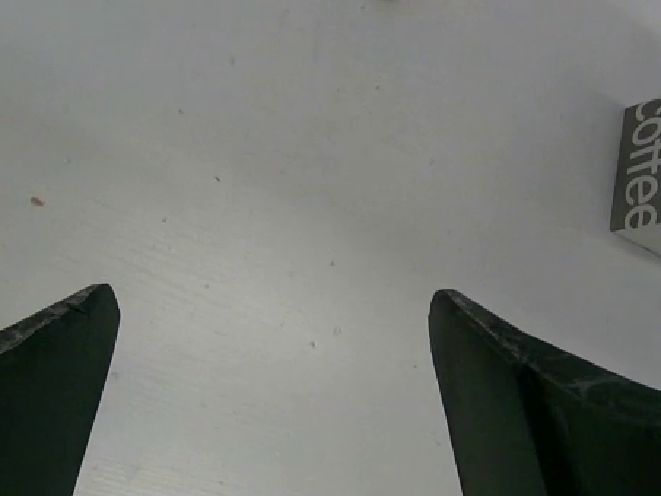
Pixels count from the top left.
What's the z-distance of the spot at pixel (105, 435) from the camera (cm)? about 30.5 centimeters
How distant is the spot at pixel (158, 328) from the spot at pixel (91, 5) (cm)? about 19.8 centimeters
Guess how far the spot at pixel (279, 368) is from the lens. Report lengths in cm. about 35.9 centimeters
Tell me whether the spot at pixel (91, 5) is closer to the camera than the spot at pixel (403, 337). yes
